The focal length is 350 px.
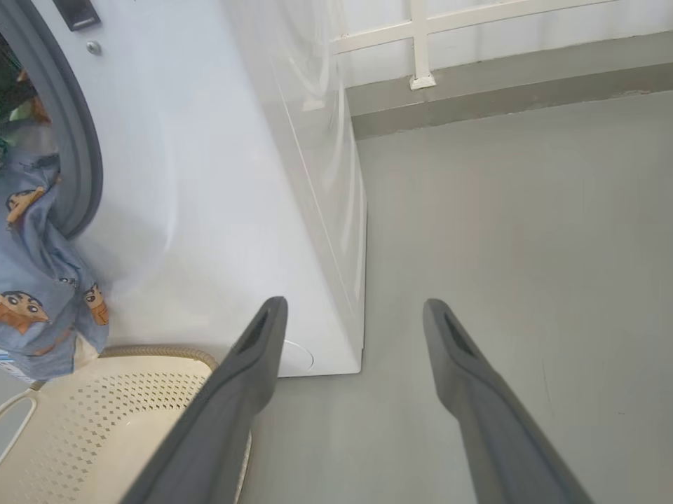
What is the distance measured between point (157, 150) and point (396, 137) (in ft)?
2.294

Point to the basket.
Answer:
[106,427]

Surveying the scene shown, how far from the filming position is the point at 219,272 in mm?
306

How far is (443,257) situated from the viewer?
55.8 centimetres

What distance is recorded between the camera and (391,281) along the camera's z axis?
1.811 ft

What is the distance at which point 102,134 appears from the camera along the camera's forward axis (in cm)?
24.5

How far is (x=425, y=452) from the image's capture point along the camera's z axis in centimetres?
36.7

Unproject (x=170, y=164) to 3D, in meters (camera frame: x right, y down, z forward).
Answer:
(-0.116, -0.061, 0.240)

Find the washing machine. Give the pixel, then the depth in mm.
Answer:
(197, 175), 236 mm

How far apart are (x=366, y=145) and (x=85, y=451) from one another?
777mm

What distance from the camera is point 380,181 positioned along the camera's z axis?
0.742 metres

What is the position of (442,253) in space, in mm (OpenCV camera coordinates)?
(174, 3, 563)

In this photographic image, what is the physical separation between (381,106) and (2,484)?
91.3cm

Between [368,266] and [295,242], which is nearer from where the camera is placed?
[295,242]

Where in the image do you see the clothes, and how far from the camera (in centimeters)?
[29, 280], 28.8 centimeters

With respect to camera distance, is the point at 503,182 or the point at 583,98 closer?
the point at 503,182

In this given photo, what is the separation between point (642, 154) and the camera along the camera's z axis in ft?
1.980

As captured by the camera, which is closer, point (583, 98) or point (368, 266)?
point (368, 266)

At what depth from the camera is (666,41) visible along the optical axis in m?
0.756

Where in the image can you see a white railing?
[420, 39]

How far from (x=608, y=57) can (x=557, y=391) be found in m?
0.824
